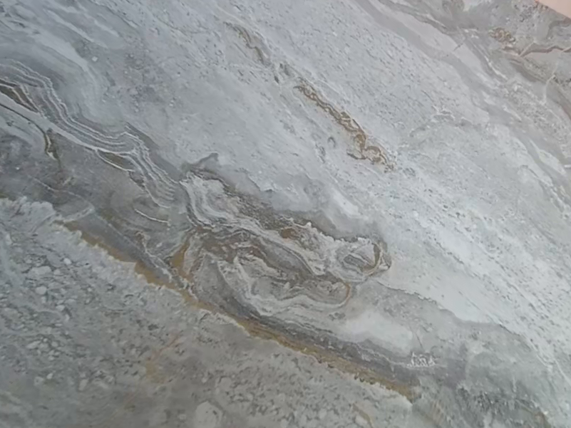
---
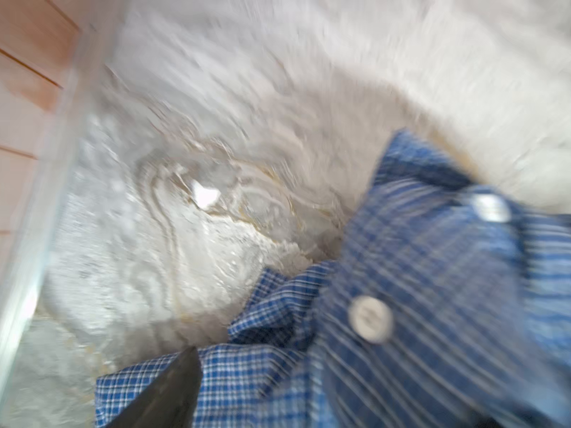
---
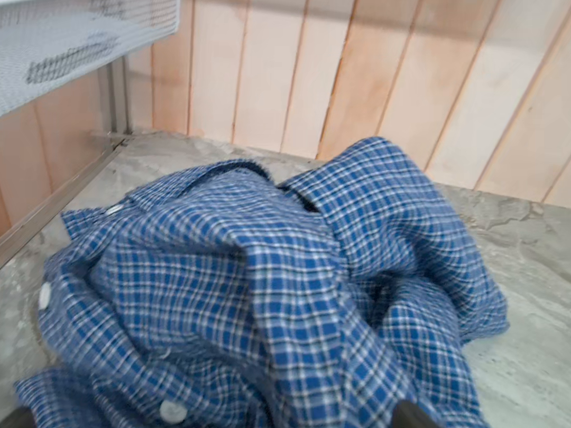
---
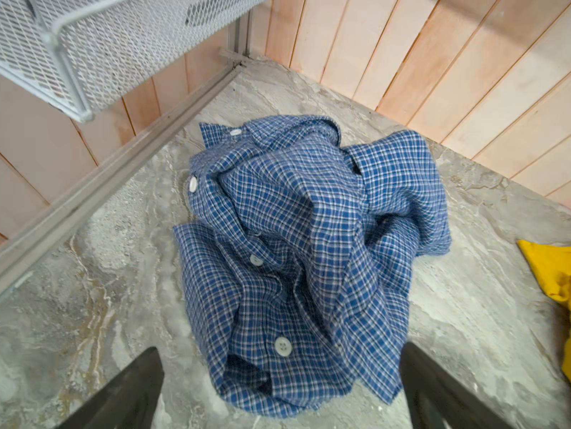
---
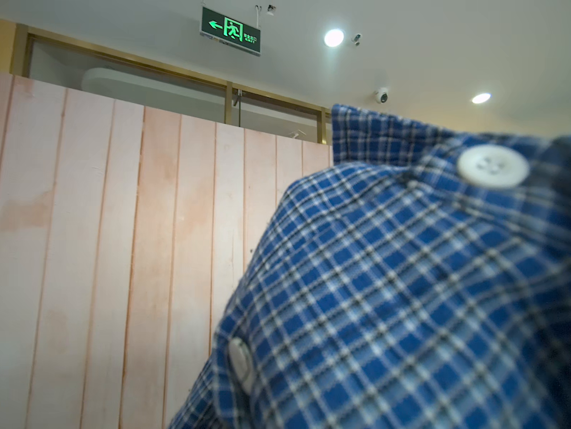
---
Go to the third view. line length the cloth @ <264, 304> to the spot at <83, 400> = 108 mm
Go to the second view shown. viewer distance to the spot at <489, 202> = 97 mm
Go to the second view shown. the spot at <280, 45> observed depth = 193 mm
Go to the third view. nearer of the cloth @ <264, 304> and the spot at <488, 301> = the cloth @ <264, 304>
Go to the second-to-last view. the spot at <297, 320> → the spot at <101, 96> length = 190 mm
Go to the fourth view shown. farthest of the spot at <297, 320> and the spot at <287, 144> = the spot at <287, 144>
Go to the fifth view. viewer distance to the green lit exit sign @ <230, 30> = 1417 mm
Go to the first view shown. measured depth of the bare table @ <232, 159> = 245 mm
